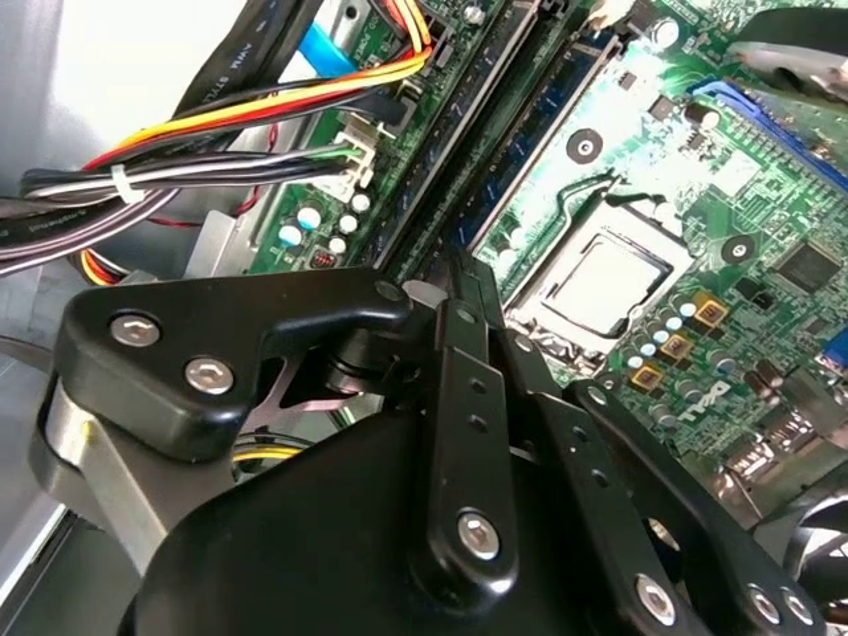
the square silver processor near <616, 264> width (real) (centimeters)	5.5
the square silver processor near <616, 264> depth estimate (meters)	0.192
